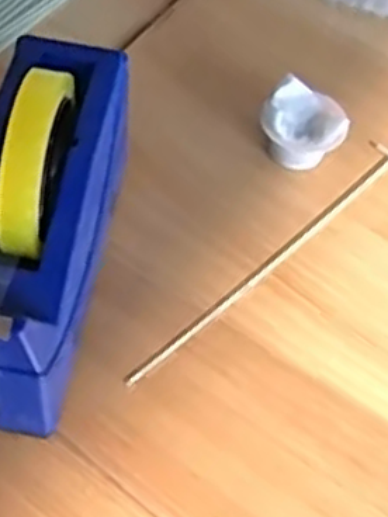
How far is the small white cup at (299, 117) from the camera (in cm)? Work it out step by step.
Edges: (271, 92), (337, 148)
True size: about 5.6 cm
Size in pixels = sqrt((337 - 271)^2 + (148 - 92)^2) = 87 px
Focal length: about 940 px
Depth = focal length * true size / size in pixels = 940 * 5.6 / 87 = 60.5 cm
